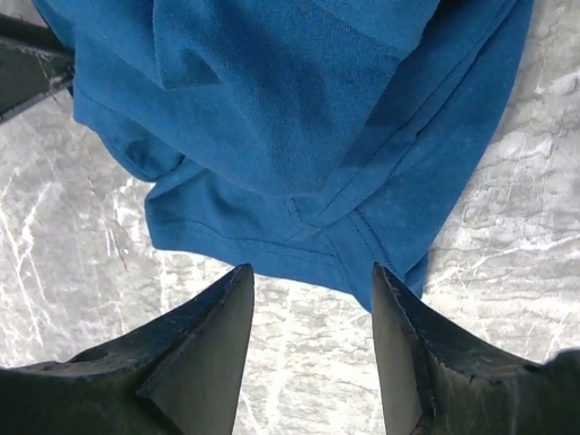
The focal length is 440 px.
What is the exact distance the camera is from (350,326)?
0.901 feet

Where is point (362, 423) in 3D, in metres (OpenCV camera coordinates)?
(0.052, 0.148, 0.314)

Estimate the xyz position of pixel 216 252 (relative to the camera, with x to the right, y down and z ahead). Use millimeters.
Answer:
(-47, 23, 291)

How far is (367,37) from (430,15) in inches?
0.76

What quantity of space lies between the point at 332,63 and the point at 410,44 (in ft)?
0.08

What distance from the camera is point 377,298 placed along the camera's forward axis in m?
0.13

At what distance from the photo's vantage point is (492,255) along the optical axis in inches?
8.19

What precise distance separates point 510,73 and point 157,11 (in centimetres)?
12.8

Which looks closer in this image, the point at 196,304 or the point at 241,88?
the point at 196,304

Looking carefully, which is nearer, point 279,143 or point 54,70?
point 279,143

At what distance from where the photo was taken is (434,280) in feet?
0.76

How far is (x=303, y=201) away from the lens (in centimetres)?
22.4

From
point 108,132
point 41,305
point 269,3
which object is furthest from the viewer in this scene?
point 41,305

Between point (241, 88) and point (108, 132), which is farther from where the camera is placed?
point (108, 132)

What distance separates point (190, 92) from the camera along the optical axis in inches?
6.81

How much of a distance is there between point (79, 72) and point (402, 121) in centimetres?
15.0

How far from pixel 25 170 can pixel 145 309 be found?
144 mm

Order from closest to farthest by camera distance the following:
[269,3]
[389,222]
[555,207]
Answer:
1. [269,3]
2. [555,207]
3. [389,222]

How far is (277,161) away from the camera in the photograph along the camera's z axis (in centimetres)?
15.4

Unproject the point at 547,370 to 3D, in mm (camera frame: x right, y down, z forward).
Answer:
(22, 13, 35)

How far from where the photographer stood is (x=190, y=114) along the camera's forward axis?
17.7 cm

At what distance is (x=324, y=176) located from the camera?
16.1 centimetres

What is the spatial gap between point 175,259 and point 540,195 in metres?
0.24
